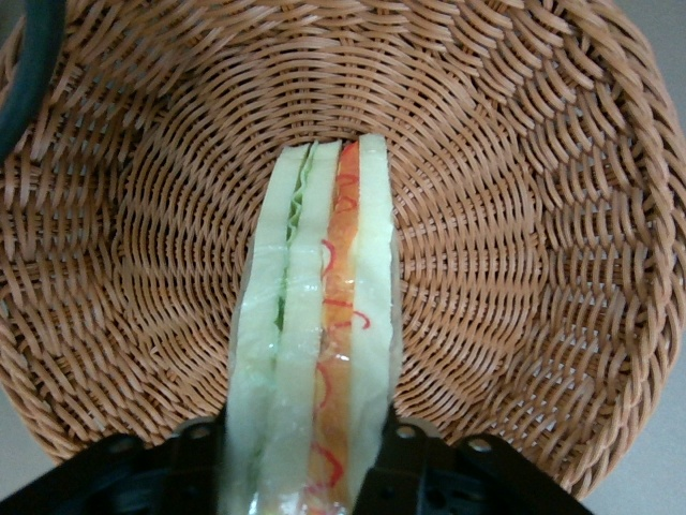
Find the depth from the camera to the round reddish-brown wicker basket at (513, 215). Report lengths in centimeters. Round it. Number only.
20

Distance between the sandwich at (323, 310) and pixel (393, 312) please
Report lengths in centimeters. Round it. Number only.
2

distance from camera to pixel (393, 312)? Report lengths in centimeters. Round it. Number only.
13

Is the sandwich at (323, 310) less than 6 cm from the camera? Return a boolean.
False

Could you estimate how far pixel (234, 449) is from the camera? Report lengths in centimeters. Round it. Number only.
11

